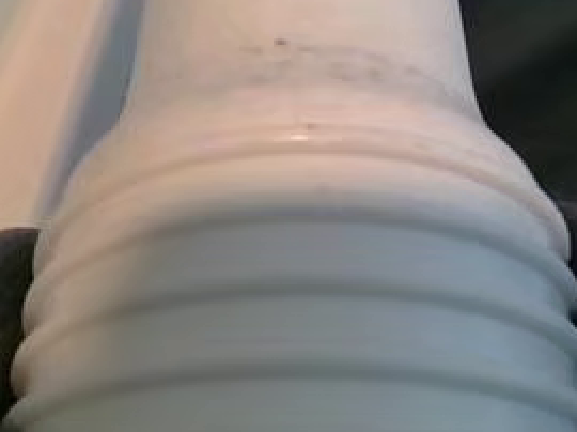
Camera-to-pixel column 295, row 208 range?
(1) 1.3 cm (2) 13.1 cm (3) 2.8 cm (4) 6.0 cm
(4)
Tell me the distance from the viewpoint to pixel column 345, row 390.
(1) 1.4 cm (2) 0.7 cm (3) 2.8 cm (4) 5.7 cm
(4)
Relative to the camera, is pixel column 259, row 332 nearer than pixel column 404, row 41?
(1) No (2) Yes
(2)
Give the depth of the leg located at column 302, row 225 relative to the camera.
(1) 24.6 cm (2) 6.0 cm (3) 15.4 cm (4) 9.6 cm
(2)
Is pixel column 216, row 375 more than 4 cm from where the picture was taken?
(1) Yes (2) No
(1)
